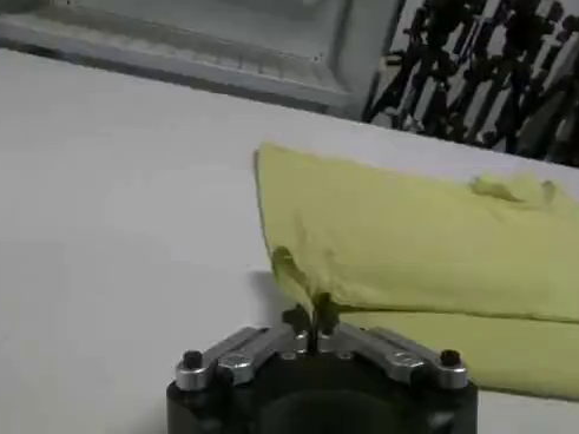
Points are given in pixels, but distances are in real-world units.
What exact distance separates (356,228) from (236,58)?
919 mm

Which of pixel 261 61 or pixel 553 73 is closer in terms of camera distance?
pixel 261 61

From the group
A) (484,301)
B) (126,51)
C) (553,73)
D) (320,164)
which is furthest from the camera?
(553,73)

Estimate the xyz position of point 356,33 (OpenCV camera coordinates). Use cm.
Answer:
(18.8, -51.2, 109.3)

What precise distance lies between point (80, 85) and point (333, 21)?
3.333 ft

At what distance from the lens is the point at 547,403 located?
0.729 feet

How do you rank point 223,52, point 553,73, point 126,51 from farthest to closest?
1. point 553,73
2. point 223,52
3. point 126,51

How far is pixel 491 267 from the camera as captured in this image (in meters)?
0.33

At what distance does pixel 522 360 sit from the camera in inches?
9.32

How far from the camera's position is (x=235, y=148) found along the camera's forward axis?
16.57 inches

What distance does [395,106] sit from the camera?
129.7 centimetres

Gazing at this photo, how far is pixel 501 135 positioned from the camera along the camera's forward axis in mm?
1414

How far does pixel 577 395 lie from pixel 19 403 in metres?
0.29

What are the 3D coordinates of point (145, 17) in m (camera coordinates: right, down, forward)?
(-0.456, -0.633, 1.228)

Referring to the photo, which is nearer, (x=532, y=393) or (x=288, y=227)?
(x=532, y=393)

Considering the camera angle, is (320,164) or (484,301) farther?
(320,164)

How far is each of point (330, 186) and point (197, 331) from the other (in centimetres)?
22.1

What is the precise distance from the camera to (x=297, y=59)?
50.48 inches

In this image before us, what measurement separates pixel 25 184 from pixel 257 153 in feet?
0.71

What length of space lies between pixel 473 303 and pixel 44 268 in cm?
28.2

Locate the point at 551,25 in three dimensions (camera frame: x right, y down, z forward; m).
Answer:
(0.793, -0.580, 1.186)

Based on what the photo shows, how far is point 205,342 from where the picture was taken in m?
0.20

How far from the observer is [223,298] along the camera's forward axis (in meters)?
0.23
